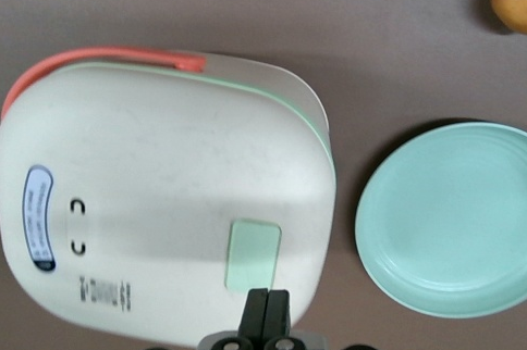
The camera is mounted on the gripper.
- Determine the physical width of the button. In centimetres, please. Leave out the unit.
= 2.5
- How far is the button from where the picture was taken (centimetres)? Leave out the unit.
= 21.8
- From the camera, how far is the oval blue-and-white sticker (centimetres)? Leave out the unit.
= 21.9
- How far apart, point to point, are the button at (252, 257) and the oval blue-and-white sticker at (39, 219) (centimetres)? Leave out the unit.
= 11.3
